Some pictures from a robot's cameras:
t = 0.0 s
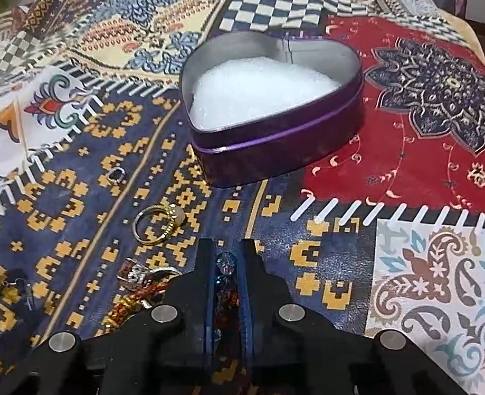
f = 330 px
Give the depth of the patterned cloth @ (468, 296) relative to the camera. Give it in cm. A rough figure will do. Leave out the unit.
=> 10
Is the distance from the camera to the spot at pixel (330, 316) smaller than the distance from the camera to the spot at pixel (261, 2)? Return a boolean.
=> true
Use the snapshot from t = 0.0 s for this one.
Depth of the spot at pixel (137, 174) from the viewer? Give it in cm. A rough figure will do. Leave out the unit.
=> 17
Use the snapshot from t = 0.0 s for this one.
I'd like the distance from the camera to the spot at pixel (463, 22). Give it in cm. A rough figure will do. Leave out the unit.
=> 35
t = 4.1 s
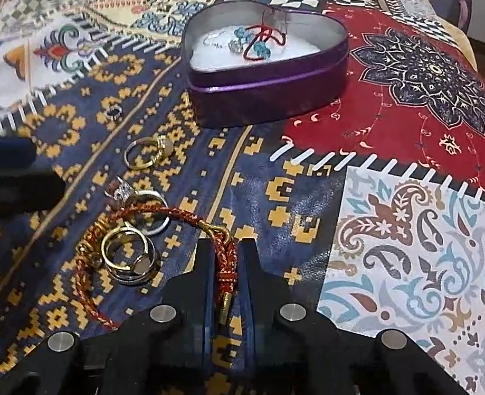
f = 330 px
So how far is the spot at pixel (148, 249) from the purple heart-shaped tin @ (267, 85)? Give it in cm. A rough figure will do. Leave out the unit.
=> 9
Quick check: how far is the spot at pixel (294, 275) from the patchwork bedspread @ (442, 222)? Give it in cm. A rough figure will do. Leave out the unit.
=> 7
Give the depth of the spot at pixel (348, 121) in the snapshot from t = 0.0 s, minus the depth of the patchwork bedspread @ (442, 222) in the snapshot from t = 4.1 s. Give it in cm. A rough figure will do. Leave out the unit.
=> 3
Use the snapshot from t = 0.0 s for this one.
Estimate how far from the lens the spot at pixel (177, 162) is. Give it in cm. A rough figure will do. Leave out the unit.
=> 17
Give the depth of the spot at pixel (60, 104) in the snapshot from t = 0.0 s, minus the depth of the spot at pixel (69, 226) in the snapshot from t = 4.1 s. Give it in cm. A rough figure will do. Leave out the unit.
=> 8
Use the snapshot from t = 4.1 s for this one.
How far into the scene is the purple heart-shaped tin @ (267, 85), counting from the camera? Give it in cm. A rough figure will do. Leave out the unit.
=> 15
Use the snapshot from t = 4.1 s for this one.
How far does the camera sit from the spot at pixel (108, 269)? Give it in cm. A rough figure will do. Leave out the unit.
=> 12
